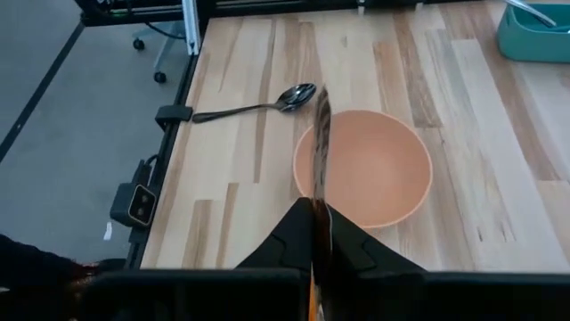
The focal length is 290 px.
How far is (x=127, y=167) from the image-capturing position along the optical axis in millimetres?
1461

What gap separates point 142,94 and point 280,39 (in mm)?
1440

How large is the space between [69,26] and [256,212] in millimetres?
2573

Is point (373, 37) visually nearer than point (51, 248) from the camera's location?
Yes

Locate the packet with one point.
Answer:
[321,169]

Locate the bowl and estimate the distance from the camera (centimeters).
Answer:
[374, 169], 37.5 centimeters

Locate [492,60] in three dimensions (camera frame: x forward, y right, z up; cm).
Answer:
(46.5, 33.5, 16.5)

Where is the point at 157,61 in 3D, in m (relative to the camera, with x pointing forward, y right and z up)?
(1.764, -0.789, 0.611)

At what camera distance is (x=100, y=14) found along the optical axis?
0.606 m

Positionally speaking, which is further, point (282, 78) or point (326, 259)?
point (282, 78)

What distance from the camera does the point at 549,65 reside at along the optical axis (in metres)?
0.447

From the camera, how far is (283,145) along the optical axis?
1.409ft

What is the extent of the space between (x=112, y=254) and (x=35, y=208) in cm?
52.0

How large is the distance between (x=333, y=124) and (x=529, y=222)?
0.849ft

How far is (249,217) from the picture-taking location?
1.250 feet

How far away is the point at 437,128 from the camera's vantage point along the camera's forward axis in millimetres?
415

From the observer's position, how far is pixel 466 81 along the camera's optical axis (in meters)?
0.450

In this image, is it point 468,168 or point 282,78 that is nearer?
point 468,168

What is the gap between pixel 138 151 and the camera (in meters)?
1.505
